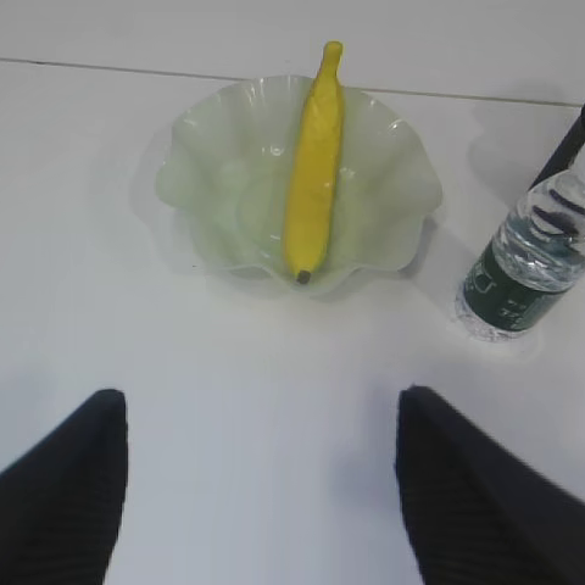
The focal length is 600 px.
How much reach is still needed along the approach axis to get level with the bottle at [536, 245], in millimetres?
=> Approximately 249 mm.
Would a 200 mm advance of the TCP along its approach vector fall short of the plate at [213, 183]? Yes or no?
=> yes
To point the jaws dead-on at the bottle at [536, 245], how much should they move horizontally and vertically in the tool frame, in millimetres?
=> It's 170 mm right and 44 mm down in the gripper's frame.
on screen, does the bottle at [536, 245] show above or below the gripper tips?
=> The bottle at [536, 245] appears above the gripper tips in the 2D image.
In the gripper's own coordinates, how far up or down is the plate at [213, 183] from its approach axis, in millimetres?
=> For the arm to point straight at the plate at [213, 183], its up/down shift in the tool frame is 38 mm down.
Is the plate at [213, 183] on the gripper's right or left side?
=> Left, judging by the image.
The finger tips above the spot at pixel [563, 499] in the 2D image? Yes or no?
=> Yes.
